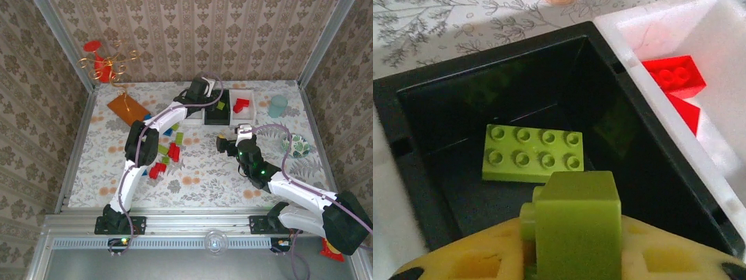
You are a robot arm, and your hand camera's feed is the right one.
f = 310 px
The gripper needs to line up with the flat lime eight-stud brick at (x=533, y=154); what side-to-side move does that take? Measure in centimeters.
left by 2.2
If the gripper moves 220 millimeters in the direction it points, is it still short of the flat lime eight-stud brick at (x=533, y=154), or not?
No.
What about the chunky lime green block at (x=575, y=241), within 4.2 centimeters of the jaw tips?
Yes.
